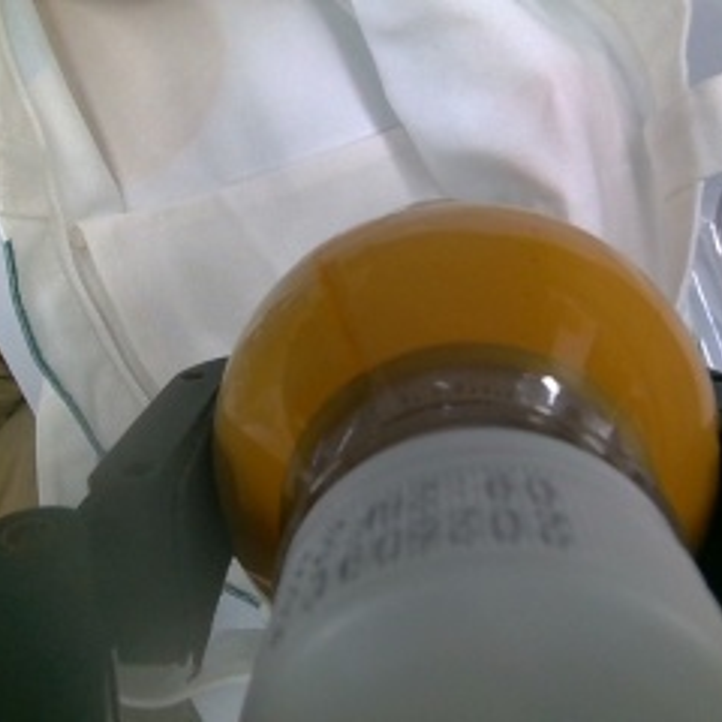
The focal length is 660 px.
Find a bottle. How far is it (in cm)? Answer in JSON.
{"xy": [464, 413], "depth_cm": 7.1}
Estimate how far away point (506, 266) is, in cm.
7.9
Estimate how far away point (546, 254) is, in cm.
8.0
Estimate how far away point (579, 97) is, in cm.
18.7
